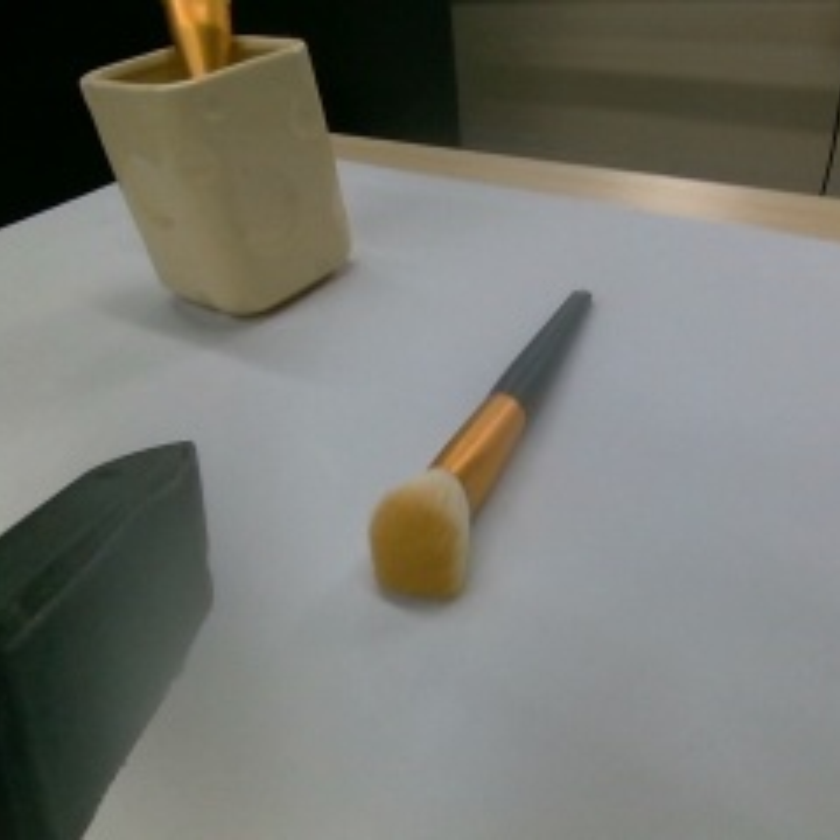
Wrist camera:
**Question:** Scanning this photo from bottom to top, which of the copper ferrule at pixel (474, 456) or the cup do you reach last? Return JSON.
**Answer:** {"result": "the cup"}

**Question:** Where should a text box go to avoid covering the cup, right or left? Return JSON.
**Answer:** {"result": "right"}

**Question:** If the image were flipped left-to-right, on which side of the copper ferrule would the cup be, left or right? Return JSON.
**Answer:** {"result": "right"}

